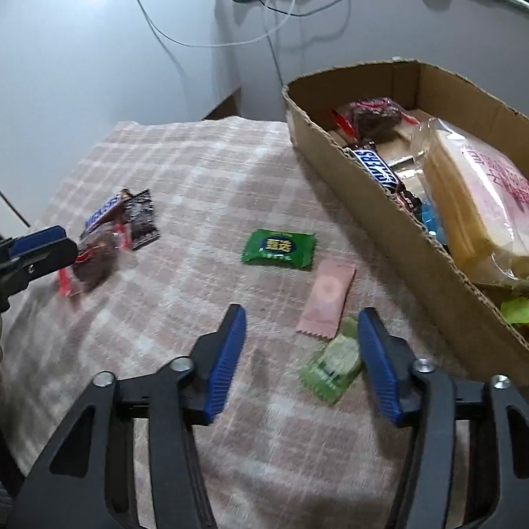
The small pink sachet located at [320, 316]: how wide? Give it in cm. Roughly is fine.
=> 2 centimeters
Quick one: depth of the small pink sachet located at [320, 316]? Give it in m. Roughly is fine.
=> 0.15 meters
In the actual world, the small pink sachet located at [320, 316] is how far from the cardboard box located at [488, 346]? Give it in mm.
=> 89 millimeters
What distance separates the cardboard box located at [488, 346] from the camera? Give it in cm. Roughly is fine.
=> 9 centimeters
